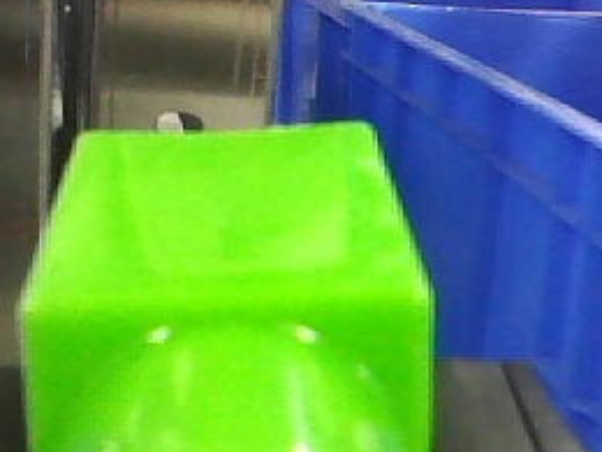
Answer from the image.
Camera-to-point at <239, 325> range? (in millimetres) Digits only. 88
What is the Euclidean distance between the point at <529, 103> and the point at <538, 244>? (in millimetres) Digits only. 46
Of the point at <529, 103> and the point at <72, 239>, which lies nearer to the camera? point at <72, 239>
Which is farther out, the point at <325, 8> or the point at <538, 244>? point at <325, 8>
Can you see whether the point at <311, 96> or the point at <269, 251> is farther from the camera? point at <311, 96>
